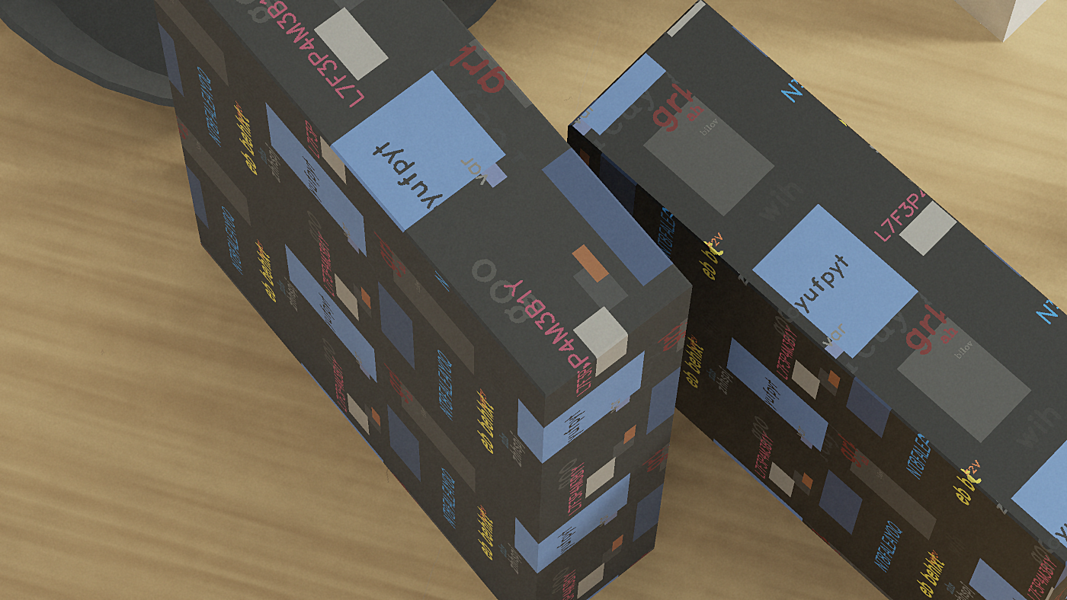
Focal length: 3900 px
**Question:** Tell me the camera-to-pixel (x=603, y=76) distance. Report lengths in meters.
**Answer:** Roughly 1.45 metres.

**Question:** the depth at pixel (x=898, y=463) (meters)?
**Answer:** Roughly 1.26 metres.

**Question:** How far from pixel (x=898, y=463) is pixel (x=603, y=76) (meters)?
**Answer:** Roughly 0.25 metres.

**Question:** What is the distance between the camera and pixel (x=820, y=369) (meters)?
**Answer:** Roughly 1.25 metres.

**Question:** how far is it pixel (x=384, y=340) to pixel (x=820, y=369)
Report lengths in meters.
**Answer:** Roughly 0.14 metres.

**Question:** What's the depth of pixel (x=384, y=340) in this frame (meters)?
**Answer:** Roughly 1.26 metres.

